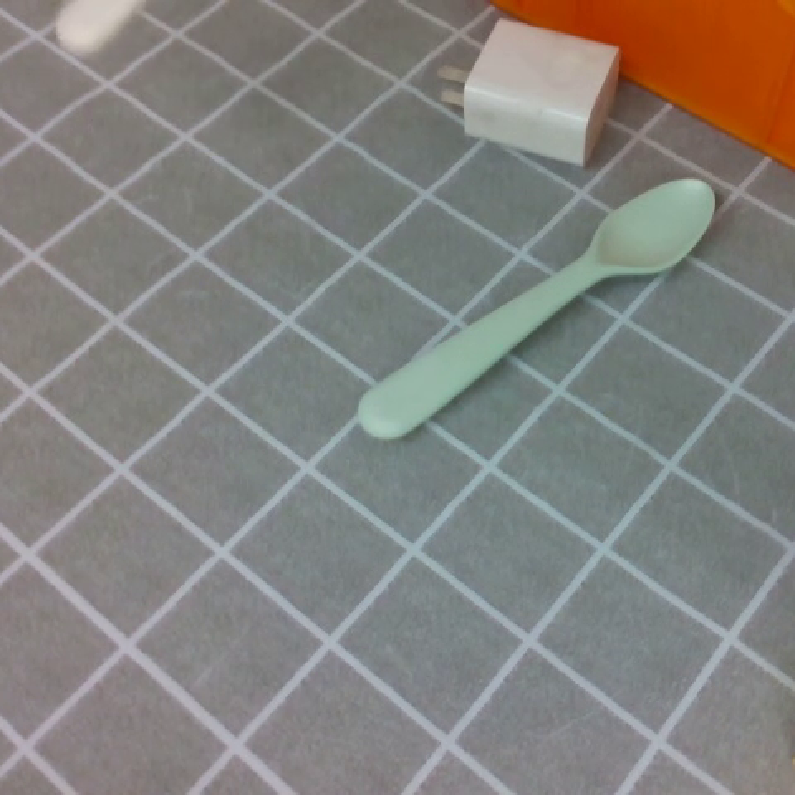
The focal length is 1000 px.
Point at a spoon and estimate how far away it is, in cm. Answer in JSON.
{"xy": [655, 231], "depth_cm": 39.5}
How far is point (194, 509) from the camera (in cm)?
34.1
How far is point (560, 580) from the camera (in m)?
0.330
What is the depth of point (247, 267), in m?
0.391
